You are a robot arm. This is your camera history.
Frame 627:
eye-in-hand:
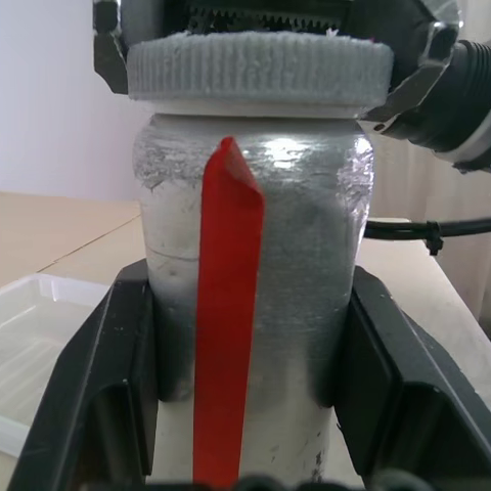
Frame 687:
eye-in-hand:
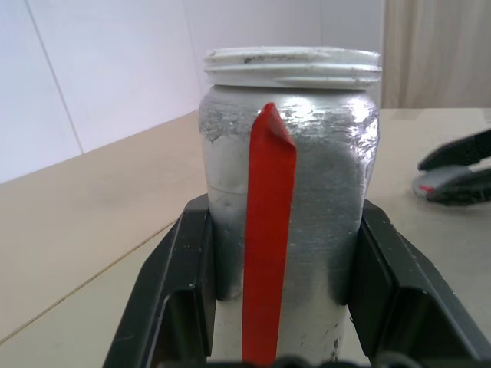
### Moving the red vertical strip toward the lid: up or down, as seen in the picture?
up

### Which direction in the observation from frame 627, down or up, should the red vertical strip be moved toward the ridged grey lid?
up

